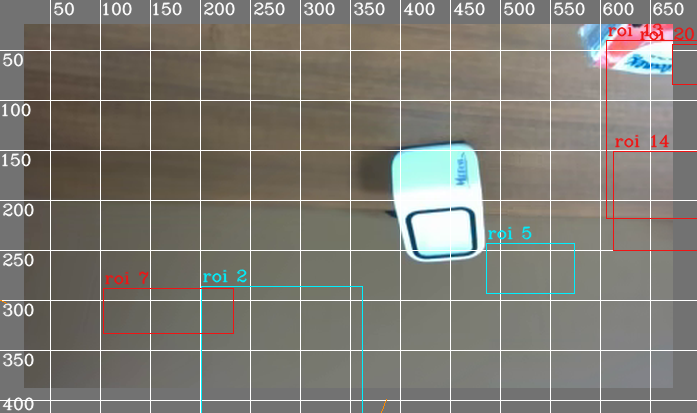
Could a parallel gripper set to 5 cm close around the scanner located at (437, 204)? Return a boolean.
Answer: false
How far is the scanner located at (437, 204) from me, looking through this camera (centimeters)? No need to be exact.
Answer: 47 cm or so.
